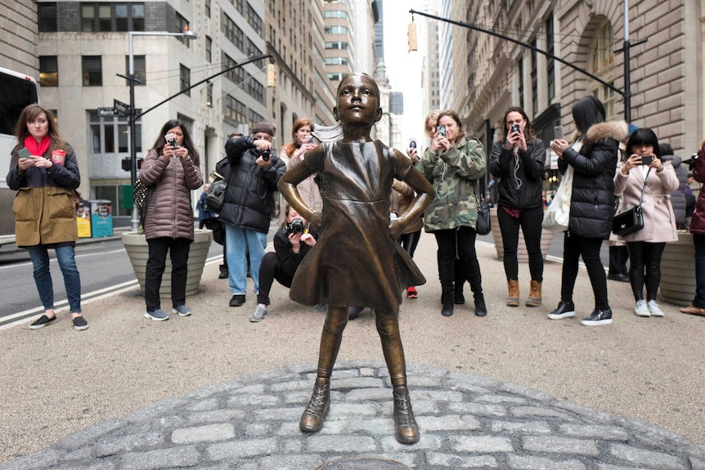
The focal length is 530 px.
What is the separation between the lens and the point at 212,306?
6141mm

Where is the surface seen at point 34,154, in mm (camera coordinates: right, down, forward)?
(-3081, -785, 5121)

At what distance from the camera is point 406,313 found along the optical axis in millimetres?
5711

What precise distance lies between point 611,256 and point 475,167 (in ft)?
12.9

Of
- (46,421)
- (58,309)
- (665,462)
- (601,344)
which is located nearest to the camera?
(665,462)

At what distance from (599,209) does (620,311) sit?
1368mm

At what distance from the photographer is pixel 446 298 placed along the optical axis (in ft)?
18.8

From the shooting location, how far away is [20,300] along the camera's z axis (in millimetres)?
7328

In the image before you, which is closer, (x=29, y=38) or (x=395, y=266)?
(x=395, y=266)

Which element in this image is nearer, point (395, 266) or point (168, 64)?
point (395, 266)

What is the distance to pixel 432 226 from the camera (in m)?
5.57

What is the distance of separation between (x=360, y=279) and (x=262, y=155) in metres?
3.13

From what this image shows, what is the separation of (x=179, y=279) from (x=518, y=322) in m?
3.59

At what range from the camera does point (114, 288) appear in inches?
314

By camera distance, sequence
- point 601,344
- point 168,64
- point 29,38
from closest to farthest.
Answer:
point 601,344
point 29,38
point 168,64

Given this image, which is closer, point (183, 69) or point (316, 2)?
point (183, 69)

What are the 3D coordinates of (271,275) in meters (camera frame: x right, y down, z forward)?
(-0.88, 0.44, 5.73)

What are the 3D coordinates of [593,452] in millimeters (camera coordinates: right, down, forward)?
(1118, 1010, 2451)

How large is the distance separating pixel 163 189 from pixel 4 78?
9756 millimetres

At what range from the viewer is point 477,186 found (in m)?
5.73

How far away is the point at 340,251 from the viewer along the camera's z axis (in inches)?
106

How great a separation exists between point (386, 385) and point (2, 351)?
3308 mm

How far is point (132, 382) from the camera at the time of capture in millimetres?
3609
